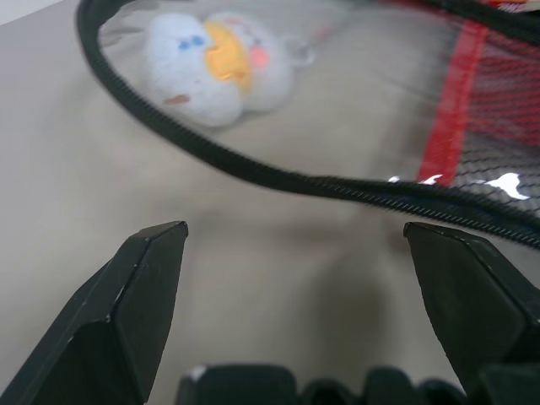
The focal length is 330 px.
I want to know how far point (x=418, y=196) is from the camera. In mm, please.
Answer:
~93 mm
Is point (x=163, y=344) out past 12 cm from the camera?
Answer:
No
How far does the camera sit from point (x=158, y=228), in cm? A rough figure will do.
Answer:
~9 cm
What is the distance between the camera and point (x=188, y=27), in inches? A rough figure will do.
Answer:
~5 in
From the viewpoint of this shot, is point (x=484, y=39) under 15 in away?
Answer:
Yes
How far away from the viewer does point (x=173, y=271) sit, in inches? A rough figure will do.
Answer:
~3 in
